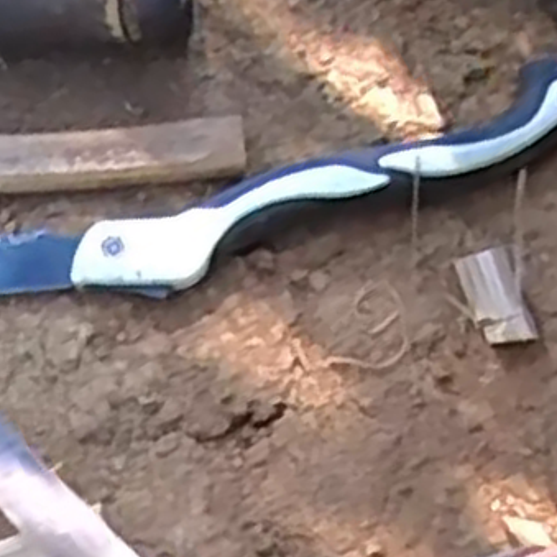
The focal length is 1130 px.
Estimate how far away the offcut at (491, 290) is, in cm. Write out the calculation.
Edges: (481, 250), (510, 345)
Actual size ≈ 5.8 cm
Apparent size = √((510 - 481)² + (345 - 250)²) = 99 px
Depth = focal length · actual size / apparent size = 1130 · 5.8 / 99 = 66.2 cm
